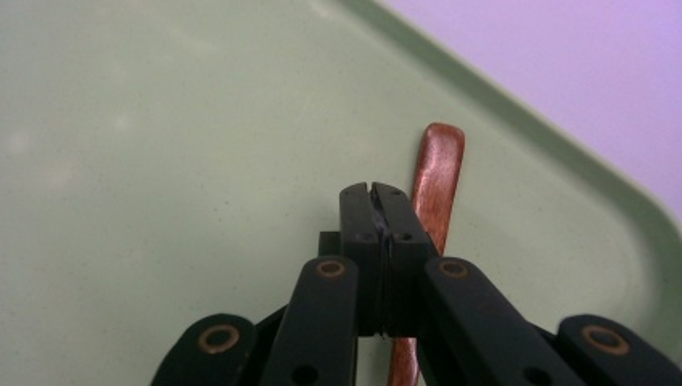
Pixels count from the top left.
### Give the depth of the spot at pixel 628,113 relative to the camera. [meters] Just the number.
0.146

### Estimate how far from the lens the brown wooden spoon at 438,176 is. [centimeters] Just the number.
13.1

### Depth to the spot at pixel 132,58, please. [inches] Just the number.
6.1

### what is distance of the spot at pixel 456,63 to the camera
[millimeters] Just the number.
142

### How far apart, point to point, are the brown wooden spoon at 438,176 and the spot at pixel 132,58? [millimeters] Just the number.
142

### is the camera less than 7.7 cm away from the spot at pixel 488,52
no

